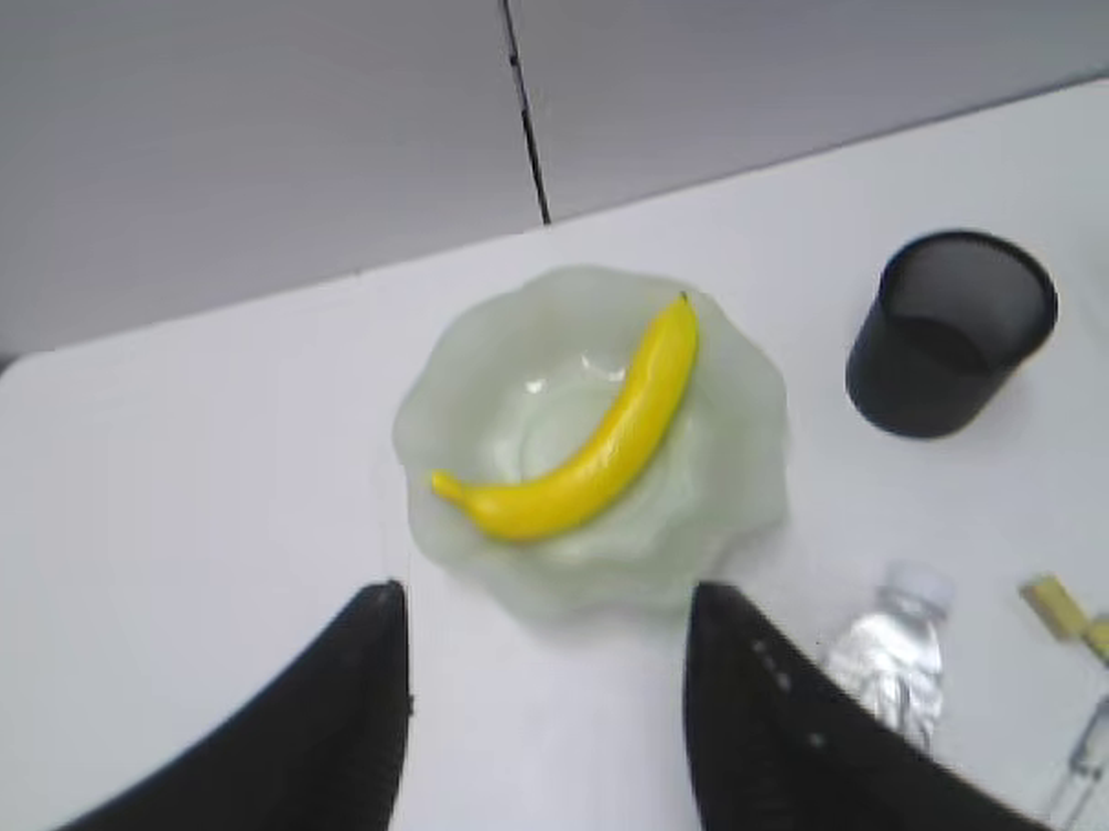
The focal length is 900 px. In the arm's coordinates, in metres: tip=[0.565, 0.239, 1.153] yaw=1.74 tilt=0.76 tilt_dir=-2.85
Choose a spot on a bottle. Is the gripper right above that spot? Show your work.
Bottle: pixel (886, 659)
Where the gripper would land: (612, 750)
Error right in the image ≈ 0.143 m
Error up in the image ≈ 0.046 m
Image right, in the arm's axes = (cos(yaw), sin(yaw)) = (cos(1.74), sin(1.74)) = (-0.168, 0.986)
Image up, in the arm's axes = (-sin(yaw), cos(yaw)) = (-0.986, -0.168)
Move = error right · image right + error up · image up = 0.143 · (-0.168, 0.986) + 0.046 · (-0.986, -0.168) = (-0.069, 0.133) m
New position = tip + move = (0.565, 0.239) + (-0.069, 0.133) = (0.496, 0.372) m
Distance to move = √((-0.069)² + 0.133²) = 0.150 m
Lined up (within 0.02 m)? 0.150 ≥ 0.02, so no
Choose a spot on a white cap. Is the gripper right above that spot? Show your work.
White cap: pixel (912, 577)
Where the gripper would land: (612, 750)
Error right in the image ≈ 0.161 m
Error up in the image ≈ 0.088 m
Image right, in the arm's axes = (cos(yaw), sin(yaw)) = (cos(1.74), sin(1.74)) = (-0.168, 0.986)
Image up, in the arm's axes = (-sin(yaw), cos(yaw)) = (-0.986, -0.168)
Move = error right · image right + error up · image up = 0.161 · (-0.168, 0.986) + 0.088 · (-0.986, -0.168) = (-0.114, 0.144) m
New position = tip + move = (0.565, 0.239) + (-0.114, 0.144) = (0.451, 0.383) m
Distance to move = √((-0.114)² + 0.144²) = 0.184 m
Lined up (within 0.02 m)? 0.184 ≥ 0.02, so no
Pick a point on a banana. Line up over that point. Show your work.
Banana: pixel (542, 507)
Where the gripper would land: (612, 750)
Error right in the image ≈ -0.034 m
Error up in the image ≈ 0.122 m
Image right, in the arm's axes = (cos(yaw), sin(yaw)) = (cos(1.74), sin(1.74)) = (-0.168, 0.986)
Image up, in the arm's axes = (-sin(yaw), cos(yaw)) = (-0.986, -0.168)
Move = error right · image right + error up · image up = -0.034 · (-0.168, 0.986) + 0.122 · (-0.986, -0.168) = (-0.115, -0.054) m
New position = tip + move = (0.565, 0.239) + (-0.115, -0.054) = (0.450, 0.185) m
Distance to move = √((-0.115)² + (-0.054)²) = 0.127 m
Lined up before the move (within 0.02 m)? 0.127 ≥ 0.02, so no
